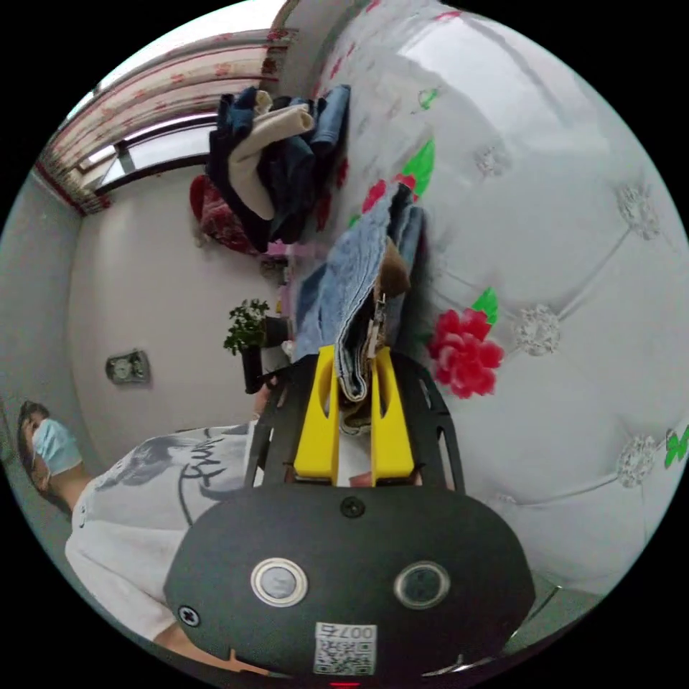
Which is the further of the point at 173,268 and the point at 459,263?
the point at 173,268

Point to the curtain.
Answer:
(165, 93)

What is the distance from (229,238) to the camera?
3.985 feet

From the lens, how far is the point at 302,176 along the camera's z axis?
0.351 metres

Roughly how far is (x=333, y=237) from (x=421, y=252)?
11.76 inches

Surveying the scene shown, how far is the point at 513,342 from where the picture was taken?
107mm

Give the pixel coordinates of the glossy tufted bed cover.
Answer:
(574, 237)

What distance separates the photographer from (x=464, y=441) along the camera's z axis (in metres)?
0.145

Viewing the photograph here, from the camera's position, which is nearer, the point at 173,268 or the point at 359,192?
the point at 359,192

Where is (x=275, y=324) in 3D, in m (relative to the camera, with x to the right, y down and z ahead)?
(-0.394, -0.160, 1.102)

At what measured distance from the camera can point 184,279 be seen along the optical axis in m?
1.219

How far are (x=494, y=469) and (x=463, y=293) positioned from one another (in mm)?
142

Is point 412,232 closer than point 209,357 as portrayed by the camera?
Yes

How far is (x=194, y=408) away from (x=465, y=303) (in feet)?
6.094

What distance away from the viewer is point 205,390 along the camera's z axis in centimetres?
138.3

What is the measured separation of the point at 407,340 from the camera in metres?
0.213

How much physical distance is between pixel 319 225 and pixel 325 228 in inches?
2.68

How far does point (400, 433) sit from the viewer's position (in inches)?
2.72

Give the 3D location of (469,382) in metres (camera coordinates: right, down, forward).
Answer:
(0.099, 0.024, 0.143)
